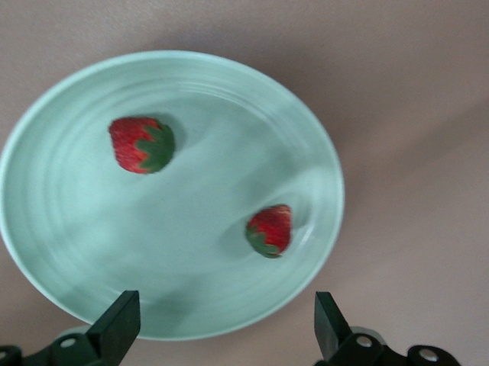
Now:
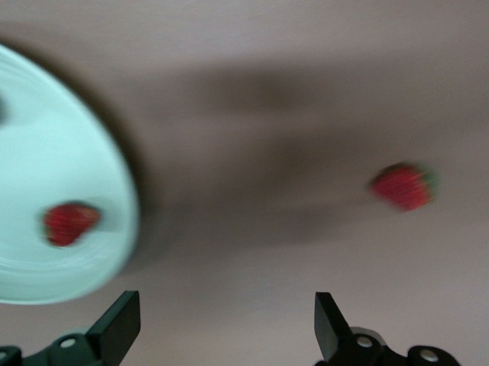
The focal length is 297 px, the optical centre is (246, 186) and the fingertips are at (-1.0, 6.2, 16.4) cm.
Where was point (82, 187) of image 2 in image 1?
[265, 192]
